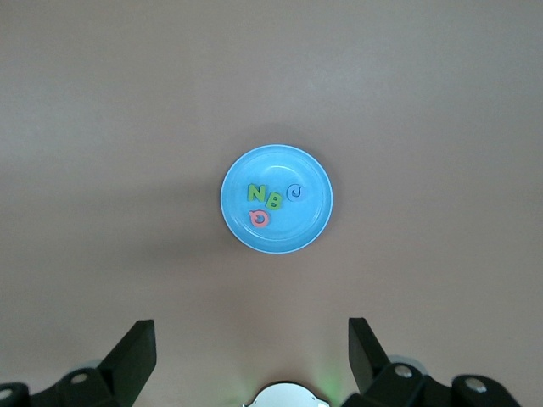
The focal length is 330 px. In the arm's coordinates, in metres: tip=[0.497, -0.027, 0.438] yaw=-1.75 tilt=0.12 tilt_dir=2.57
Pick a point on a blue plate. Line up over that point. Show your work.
Blue plate: at (276, 192)
Going straight down, the gripper lands at: (276, 182)
Gap right in the picture ≈ -0.001 m
Gap up in the picture ≈ -0.018 m
Picture right, in the arm's axes = (cos(yaw), sin(yaw)) = (cos(-1.75), sin(-1.75)) = (-0.178, -0.984)
Picture up, in the arm's axes = (-sin(yaw), cos(yaw)) = (0.984, -0.178)
Move = gap right · picture right + gap up · picture up = -0.001 · (-0.178, -0.984) + (-0.018) · (0.984, -0.178) = (-0.018, 0.004) m
Target = tip + move = (0.497, -0.027) + (-0.018, 0.004) = (0.479, -0.023) m
Length of the move = √((-0.018)² + 0.004²) = 0.018 m
Lined up before the move (within 0.02 m)? 0.018 < 0.02, so yes
